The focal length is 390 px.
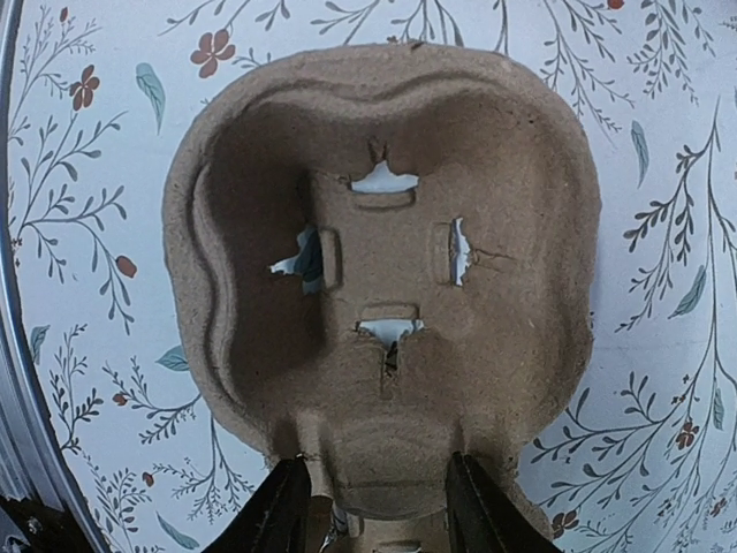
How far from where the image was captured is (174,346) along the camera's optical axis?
0.137 meters

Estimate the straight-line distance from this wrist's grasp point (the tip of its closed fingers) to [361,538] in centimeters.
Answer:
8.2

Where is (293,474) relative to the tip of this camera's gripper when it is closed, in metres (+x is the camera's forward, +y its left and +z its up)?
(-0.010, 0.020, 0.005)

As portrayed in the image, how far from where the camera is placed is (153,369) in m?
0.140

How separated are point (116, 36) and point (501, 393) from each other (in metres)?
0.191

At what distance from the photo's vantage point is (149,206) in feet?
0.423

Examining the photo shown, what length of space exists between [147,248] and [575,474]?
19.9 centimetres

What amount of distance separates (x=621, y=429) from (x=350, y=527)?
0.123 meters

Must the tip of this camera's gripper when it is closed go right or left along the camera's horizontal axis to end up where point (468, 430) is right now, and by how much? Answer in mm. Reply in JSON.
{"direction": "right", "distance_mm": 24}

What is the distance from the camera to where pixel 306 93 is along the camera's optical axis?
80 mm

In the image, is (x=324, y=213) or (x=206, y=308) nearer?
(x=206, y=308)

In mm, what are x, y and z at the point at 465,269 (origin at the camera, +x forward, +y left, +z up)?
(122, -30, 2)

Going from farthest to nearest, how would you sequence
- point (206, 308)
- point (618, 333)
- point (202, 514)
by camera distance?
1. point (202, 514)
2. point (618, 333)
3. point (206, 308)

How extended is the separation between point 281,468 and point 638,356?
0.454 ft

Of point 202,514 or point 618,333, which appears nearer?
point 618,333

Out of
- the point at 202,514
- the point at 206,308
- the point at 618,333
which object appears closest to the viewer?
the point at 206,308

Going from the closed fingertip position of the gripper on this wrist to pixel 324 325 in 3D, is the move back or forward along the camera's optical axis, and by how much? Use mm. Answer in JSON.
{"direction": "forward", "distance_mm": 34}

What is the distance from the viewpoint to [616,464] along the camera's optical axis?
139 mm

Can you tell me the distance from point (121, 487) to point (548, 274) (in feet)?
0.697

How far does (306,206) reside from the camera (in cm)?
12.3

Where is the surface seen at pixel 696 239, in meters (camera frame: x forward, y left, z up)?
(0.122, -0.134, 0.014)

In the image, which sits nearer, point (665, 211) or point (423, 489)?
point (423, 489)

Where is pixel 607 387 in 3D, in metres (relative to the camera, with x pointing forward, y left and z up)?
(0.133, -0.095, -0.046)

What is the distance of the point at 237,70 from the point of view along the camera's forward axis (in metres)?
0.120

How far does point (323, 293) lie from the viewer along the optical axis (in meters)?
0.127

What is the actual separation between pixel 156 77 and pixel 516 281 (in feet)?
0.470

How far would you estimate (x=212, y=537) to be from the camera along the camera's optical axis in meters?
0.154
